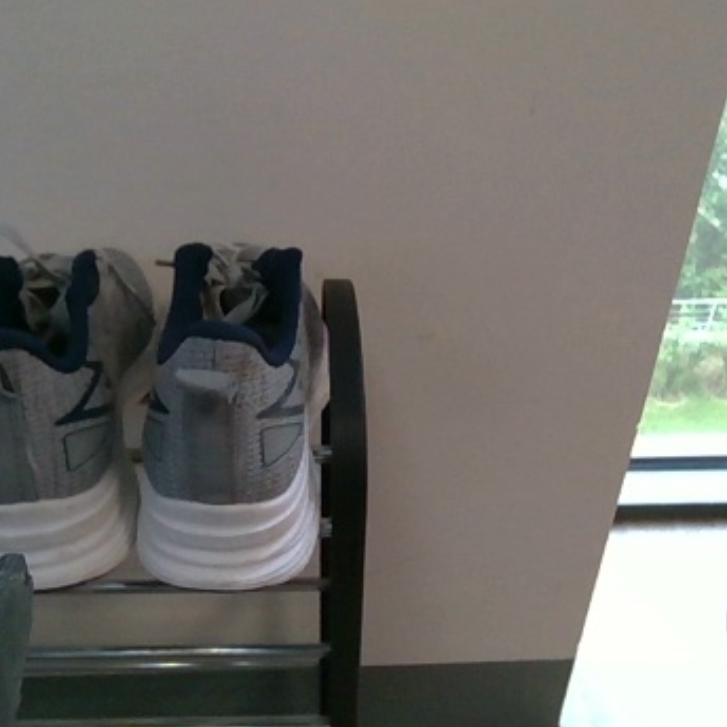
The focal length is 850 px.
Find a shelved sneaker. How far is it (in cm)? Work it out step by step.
Pixel: (239, 377)
Opposite edges: (149, 413), (312, 423)
Size in pixels = sqrt((312 - 149)^2 + (423 - 413)^2) = 163 px
Real size ≈ 7.0 cm
Depth = focal length * real size / size in pixels = 850 * 7.0 / 163 = 36.5 cm
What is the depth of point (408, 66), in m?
0.48
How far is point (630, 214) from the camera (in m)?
0.54
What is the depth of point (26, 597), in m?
0.10
